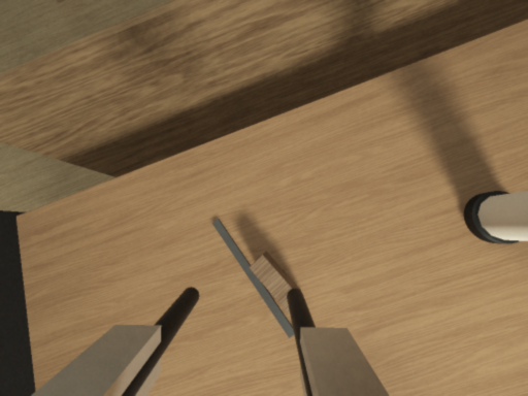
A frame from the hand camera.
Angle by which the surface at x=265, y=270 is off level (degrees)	0
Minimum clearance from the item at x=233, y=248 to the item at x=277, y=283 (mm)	10
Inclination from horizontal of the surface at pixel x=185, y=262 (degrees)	0
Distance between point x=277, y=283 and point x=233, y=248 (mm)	115
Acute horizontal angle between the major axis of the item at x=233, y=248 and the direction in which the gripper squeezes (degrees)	53
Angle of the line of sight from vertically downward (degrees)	11
